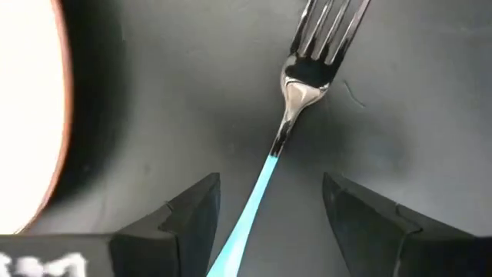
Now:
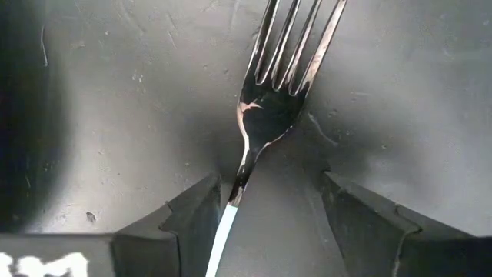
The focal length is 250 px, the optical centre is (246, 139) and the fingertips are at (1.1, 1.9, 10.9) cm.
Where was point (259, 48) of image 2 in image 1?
[307, 11]
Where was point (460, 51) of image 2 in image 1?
[474, 26]
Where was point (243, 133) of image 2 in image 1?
[284, 95]
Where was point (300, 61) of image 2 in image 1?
[338, 31]
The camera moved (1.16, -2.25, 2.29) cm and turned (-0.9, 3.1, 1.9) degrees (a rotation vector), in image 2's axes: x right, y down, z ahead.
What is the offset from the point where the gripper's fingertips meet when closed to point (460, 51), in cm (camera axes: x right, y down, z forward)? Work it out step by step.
Match in image 1: (474, 26)
Lens distortion: small
Corrected for the turn = (474, 26) rotated by (0.9, -3.1, -1.9) degrees = (448, 20)
Shift in y = 20 - 51 = -31 px
Pixels from centre = 20 - 139 = -119 px
Depth = (focal length * move down - pixels from centre * move ahead) / shift = (250 * (-2.25) - (-119) * 2.29) / (-31) = (-562.5 - (-272.51)) / (-31) = -289.99 / (-31) = 9.4 cm
Right of the camera = (x - centre x) * depth / focal length = (460 - 246) * 9.4 / 250 = 8.0 cm
Down from the camera = (y - centre y) * depth / focal length = (51 - 139) * 9.4 / 250 = -3.3 cm
Offset = (right, down, depth) - fingertips = (8.0, -3.3, 9.4) - (1.1, 1.9, 10.9) = (6.9, -5.2, -1.5) cm
Between the fingers? no
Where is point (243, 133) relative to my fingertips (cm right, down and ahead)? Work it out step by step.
Match in image 1: (284, 95)
Lens distortion: small
Corrected for the turn = (284, 95) rotated by (0.9, -3.1, -1.9) degrees = (269, 90)
Shift in y = 90 - 133 = -43 px
Pixels from centre = 90 - 139 = -49 px
Depth = (focal length * move down - pixels from centre * move ahead) / shift = (250 * (-2.25) - (-49) * 2.29) / (-43) = (-562.5 - (-112.21)) / (-43) = -450.29 / (-43) = 10.5 cm
Right of the camera = (x - centre x) * depth / focal length = (243 - 246) * 10.5 / 250 = -0.1 cm
Down from the camera = (y - centre y) * depth / focal length = (133 - 139) * 10.5 / 250 = -0.3 cm
Offset = (right, down, depth) - fingertips = (-0.1, -0.3, 10.5) - (1.1, 1.9, 10.9) = (-1.2, -2.2, -0.4) cm
Between the fingers? no
